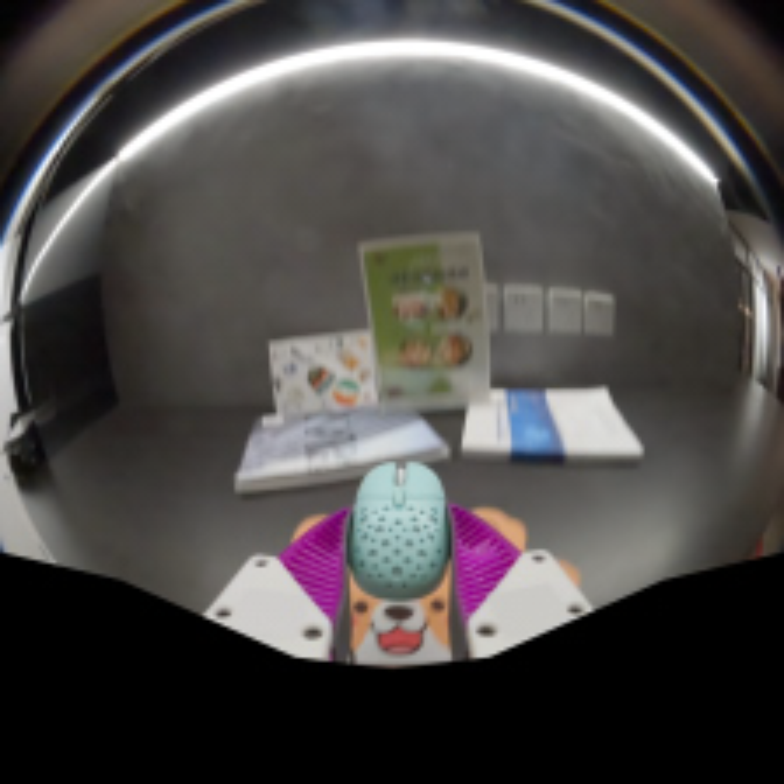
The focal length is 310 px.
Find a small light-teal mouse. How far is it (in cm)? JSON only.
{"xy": [397, 537], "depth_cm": 11.2}
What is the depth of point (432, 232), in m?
0.540
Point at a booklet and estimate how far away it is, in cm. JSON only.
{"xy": [425, 295], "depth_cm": 51.0}
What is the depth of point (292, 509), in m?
0.338
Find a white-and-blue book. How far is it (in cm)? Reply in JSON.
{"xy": [544, 425], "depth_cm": 45.0}
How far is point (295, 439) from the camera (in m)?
0.484
